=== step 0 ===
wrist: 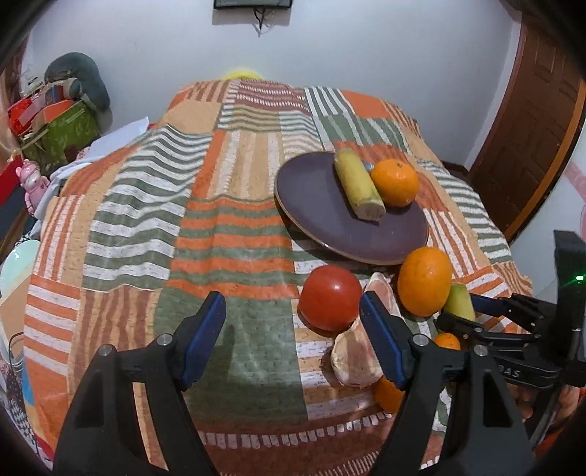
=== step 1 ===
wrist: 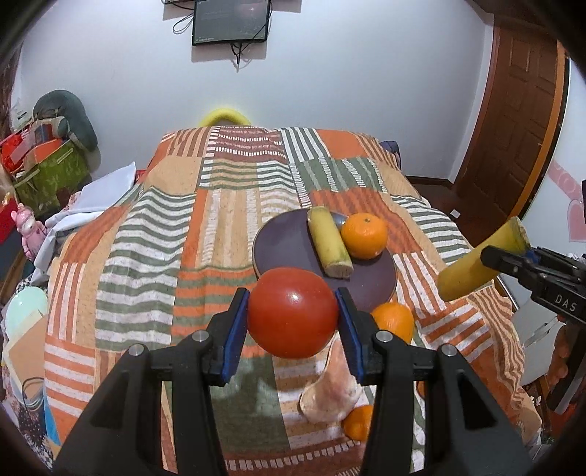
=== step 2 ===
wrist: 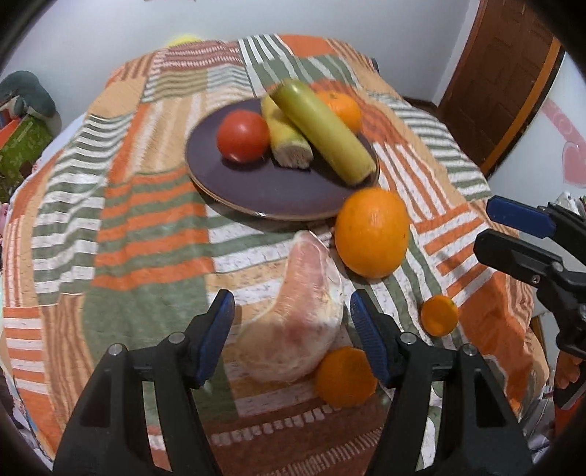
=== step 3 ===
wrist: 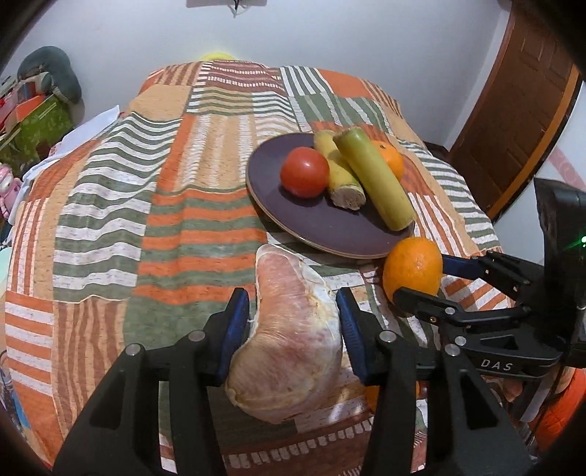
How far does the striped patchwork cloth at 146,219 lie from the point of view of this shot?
Approx. 17.5 centimeters
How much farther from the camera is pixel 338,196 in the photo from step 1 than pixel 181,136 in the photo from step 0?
11.6 centimeters
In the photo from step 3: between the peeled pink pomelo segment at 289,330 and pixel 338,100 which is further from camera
Pixel 338,100
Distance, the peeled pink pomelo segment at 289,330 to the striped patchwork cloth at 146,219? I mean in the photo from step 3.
Approx. 16.6 centimeters
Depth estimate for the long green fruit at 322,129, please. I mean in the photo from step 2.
Approx. 17.1 centimeters
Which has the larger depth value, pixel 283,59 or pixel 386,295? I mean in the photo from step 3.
Pixel 283,59
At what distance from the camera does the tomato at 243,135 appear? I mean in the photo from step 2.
Approx. 17.0 centimeters
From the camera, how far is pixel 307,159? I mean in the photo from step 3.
Approx. 19.9 centimeters
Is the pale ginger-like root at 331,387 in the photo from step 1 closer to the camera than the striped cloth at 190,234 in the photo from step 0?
Yes
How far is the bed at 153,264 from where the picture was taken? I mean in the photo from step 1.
Approx. 25.1 centimeters
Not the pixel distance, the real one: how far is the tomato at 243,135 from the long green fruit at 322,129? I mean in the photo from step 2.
Approx. 6.6 centimeters
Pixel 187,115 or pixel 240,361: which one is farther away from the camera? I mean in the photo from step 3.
Pixel 187,115
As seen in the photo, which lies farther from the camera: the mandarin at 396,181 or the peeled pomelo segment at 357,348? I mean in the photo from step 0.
The mandarin
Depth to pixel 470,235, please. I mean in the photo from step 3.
Approx. 26.7 centimeters
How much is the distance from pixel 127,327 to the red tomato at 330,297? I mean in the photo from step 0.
Approx. 15.7 centimeters
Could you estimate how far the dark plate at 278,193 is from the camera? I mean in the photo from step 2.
Approx. 18.7 centimeters
